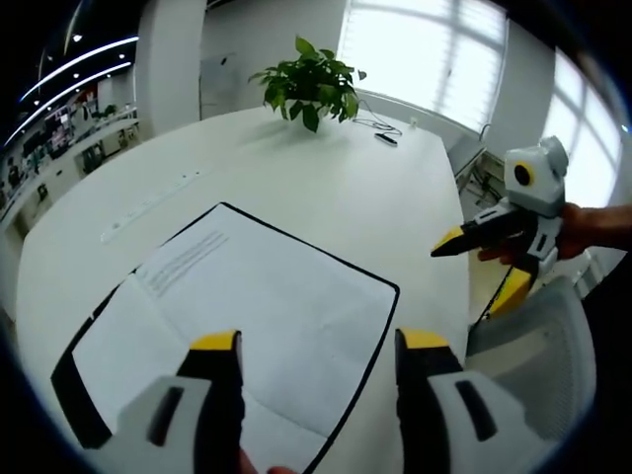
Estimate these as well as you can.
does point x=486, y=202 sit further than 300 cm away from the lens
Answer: no
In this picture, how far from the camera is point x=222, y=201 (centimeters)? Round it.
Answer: 35 cm from the camera.
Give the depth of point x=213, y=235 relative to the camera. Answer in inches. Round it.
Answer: Its depth is about 11 in.
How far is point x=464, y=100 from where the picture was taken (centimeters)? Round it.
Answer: It's roughly 137 cm from the lens.
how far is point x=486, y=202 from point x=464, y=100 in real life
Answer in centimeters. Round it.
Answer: About 109 cm.
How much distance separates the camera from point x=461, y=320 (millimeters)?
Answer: Its depth is about 225 mm.
